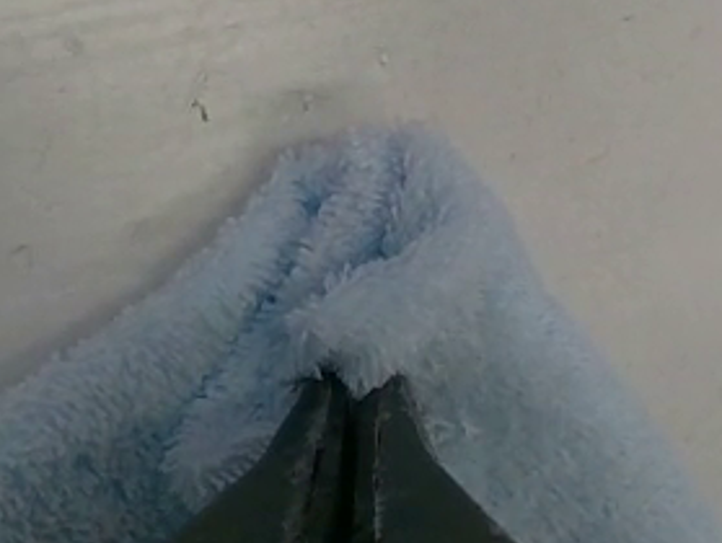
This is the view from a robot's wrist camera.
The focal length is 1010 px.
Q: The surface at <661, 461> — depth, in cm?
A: 17.3 cm
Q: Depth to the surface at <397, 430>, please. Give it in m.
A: 0.118 m
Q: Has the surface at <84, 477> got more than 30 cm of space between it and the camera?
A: no
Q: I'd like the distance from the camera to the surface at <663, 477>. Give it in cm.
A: 17.1 cm
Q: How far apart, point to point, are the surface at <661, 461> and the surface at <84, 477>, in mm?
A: 96 mm
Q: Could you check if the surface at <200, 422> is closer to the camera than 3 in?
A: no
